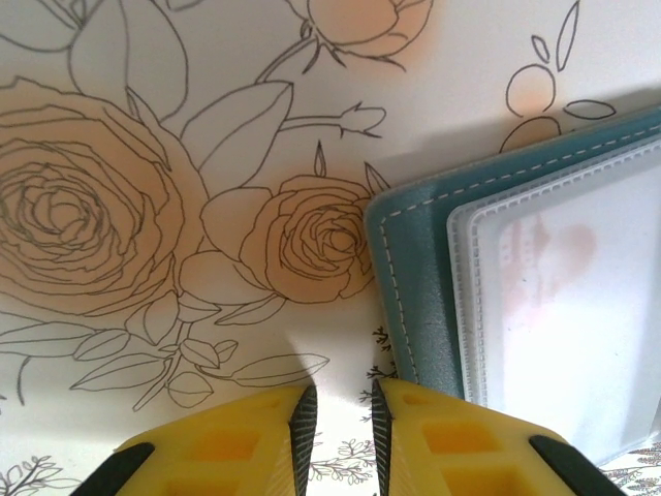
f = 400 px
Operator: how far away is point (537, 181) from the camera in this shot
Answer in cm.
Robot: I'd estimate 7.0 centimeters.
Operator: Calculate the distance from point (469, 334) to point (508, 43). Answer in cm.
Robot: Straight line: 5.2 centimeters.
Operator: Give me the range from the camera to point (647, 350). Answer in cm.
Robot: Its depth is about 9.7 centimeters.
